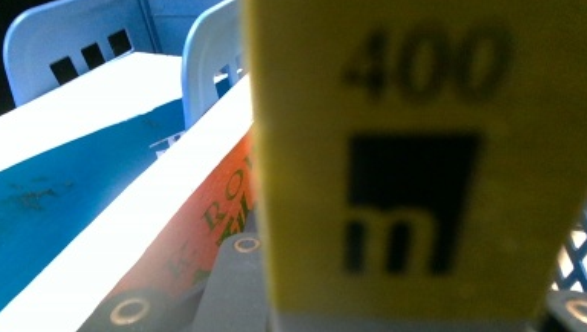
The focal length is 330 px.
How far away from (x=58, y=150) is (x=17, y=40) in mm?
57

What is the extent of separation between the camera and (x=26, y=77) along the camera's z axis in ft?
0.46

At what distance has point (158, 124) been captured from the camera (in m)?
0.14

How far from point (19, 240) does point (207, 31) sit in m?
0.10

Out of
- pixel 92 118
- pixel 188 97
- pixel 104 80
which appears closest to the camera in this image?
pixel 188 97

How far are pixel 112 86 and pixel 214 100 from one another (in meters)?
0.06

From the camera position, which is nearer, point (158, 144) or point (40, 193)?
point (40, 193)

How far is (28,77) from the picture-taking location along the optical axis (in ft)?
0.46

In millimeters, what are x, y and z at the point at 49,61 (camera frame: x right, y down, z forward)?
(-109, -46, 147)

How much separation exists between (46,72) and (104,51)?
0.114 ft

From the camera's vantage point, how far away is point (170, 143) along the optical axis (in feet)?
0.48

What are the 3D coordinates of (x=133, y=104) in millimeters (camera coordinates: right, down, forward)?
(-65, -25, 135)

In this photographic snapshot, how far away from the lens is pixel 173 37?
0.20m

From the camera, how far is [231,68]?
13.2 centimetres

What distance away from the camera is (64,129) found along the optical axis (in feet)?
0.40

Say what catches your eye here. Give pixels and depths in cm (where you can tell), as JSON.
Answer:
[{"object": "orange book", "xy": [205, 219]}, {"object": "blue book", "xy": [43, 211], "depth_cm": 11.8}]

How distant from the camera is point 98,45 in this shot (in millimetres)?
169

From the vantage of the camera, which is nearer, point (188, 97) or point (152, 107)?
point (188, 97)
